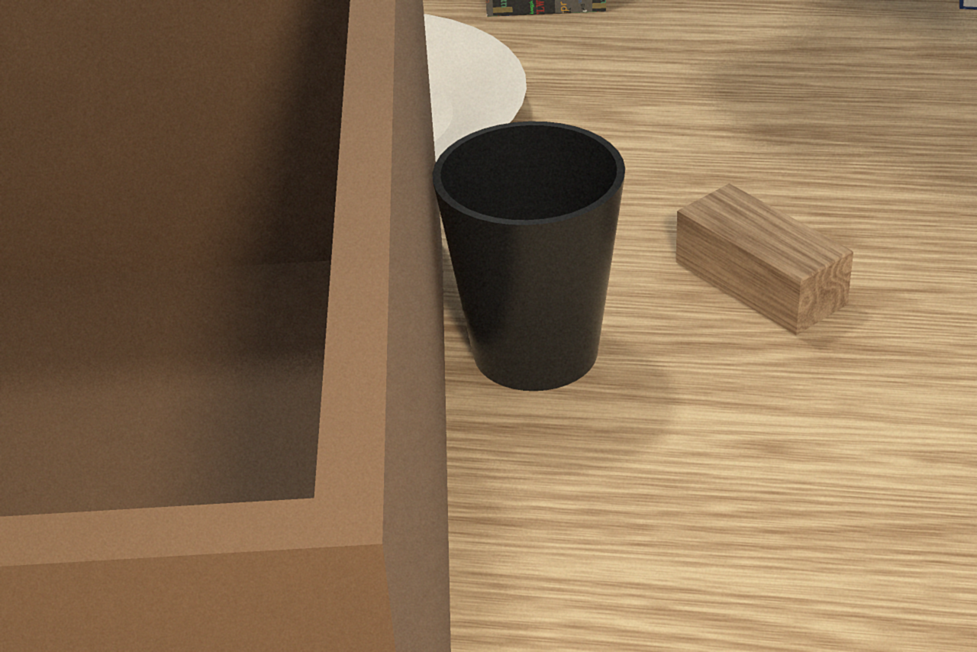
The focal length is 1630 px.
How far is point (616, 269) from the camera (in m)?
0.688
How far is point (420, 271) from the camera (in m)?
0.461
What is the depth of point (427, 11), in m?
0.886
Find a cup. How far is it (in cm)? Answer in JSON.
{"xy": [531, 264], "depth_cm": 58.0}
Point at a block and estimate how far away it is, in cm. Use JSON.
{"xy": [763, 258], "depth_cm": 64.2}
